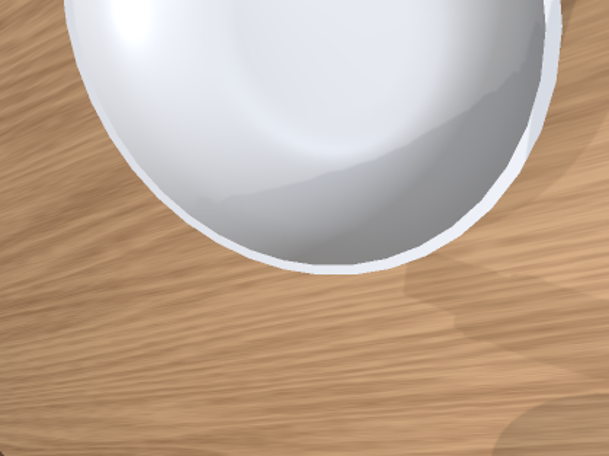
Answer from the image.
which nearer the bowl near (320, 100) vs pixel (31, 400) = bowl near (320, 100)
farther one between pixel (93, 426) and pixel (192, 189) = pixel (93, 426)
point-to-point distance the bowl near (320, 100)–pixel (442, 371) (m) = 0.10
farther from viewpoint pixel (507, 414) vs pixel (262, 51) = pixel (507, 414)
